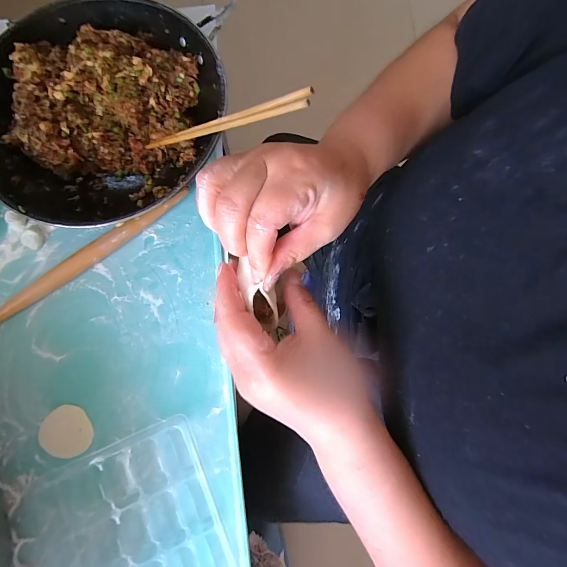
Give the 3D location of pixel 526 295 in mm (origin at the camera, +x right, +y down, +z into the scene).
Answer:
(122, 5, 162)

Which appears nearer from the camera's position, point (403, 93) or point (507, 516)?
point (507, 516)

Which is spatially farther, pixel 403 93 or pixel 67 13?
pixel 67 13

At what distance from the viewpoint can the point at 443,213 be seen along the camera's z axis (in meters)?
0.195

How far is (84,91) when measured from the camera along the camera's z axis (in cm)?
38.2

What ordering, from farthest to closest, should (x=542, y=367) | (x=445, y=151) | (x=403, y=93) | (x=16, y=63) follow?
(x=16, y=63)
(x=403, y=93)
(x=445, y=151)
(x=542, y=367)

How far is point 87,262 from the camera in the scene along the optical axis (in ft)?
1.321

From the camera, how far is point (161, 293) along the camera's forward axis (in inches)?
16.49

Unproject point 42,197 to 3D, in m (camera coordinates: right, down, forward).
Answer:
(-0.313, -0.113, 0.383)

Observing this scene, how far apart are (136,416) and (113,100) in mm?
406

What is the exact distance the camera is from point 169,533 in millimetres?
384

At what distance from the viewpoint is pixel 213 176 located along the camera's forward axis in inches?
6.65

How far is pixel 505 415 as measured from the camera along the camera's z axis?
0.160m

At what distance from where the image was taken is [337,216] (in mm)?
189

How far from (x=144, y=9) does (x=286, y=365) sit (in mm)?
497

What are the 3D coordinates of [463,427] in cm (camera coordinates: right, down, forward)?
(9.5, 7.6, 17.5)

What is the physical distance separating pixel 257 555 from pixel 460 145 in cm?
84.2

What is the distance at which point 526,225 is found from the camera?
163mm

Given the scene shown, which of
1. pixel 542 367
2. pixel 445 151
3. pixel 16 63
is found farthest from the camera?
pixel 16 63

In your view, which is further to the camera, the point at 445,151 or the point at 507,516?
the point at 445,151

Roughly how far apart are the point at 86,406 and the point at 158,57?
0.469 m

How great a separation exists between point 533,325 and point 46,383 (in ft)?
1.657
